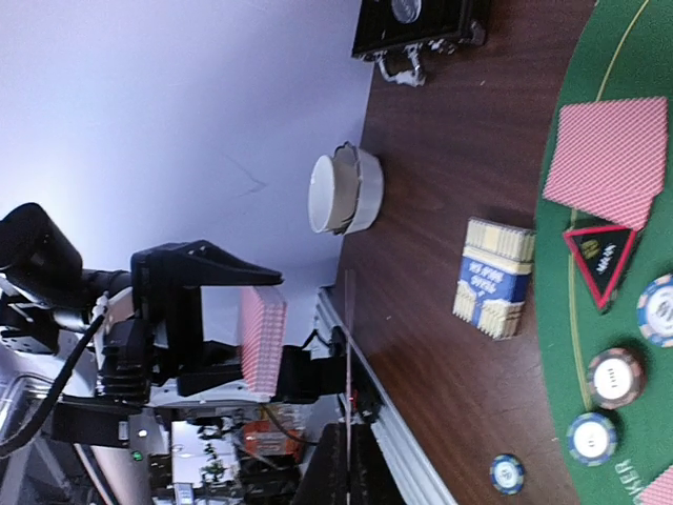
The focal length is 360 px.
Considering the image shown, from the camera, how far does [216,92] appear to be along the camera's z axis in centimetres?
51.9

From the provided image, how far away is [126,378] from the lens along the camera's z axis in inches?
5.70

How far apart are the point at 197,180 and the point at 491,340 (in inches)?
20.28

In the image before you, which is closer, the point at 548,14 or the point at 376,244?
the point at 548,14

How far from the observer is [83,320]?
220 millimetres

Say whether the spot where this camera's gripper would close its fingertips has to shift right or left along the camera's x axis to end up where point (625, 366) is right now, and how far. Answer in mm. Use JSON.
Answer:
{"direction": "right", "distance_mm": 170}

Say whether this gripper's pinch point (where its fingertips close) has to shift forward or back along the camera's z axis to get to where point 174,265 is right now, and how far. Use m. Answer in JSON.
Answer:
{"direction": "forward", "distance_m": 0.122}

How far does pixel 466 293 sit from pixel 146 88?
54.7 cm

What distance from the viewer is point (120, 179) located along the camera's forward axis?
52.4 cm

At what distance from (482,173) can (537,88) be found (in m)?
0.096

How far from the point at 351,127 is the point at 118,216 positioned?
448 mm

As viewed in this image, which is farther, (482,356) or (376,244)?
(376,244)

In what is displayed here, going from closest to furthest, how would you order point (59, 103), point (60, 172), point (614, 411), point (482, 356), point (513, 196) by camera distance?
point (614, 411) → point (513, 196) → point (482, 356) → point (59, 103) → point (60, 172)

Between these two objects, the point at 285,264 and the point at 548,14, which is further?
the point at 285,264

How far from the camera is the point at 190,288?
25.3 cm

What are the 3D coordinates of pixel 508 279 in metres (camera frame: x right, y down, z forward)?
(0.130, 0.023, 0.257)

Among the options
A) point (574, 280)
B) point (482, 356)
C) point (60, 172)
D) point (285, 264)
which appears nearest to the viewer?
point (574, 280)

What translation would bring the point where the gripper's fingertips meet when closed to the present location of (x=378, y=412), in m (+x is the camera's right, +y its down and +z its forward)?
(0.051, 0.183, 0.392)

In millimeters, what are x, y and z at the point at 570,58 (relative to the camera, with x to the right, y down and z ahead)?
(174, -146, 206)

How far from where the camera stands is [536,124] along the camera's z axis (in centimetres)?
24.7

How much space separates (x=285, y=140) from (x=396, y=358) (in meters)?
0.397

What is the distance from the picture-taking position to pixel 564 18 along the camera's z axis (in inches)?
7.99

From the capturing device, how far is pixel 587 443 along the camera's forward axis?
177 mm

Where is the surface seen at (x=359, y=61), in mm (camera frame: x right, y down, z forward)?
(30, -327, 562)

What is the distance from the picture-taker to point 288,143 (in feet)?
1.952

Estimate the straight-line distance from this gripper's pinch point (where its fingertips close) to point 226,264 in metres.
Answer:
0.164

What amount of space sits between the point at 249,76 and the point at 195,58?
97mm
